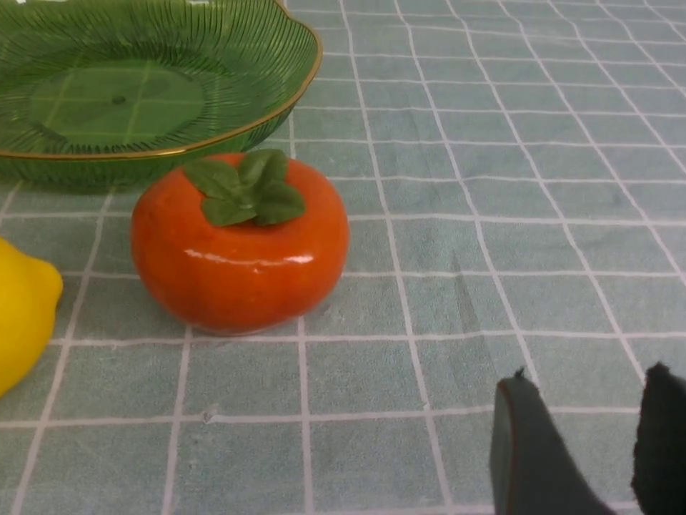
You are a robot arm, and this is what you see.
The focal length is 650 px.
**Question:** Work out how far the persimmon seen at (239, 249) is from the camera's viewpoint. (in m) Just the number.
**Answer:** 0.239

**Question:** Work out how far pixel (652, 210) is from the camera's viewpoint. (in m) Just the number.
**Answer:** 0.365

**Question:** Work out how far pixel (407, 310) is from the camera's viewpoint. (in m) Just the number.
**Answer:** 0.294

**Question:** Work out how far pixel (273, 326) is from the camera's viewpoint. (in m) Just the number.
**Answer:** 0.280

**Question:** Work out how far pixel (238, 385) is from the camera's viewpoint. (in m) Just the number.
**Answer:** 0.256

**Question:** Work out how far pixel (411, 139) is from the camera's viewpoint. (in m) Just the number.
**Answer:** 0.402

